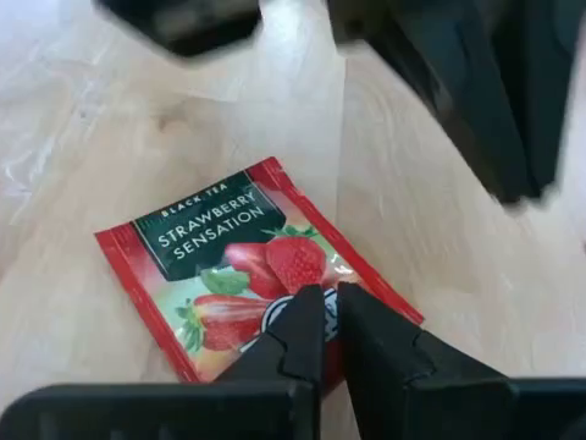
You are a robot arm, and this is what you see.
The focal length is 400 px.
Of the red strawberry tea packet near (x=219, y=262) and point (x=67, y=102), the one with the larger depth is point (x=67, y=102).
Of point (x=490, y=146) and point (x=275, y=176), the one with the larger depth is point (x=275, y=176).
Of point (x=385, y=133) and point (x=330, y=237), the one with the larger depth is point (x=385, y=133).
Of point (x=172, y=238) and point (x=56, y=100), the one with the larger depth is point (x=56, y=100).
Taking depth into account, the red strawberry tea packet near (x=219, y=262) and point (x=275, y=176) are 0.04 m apart.
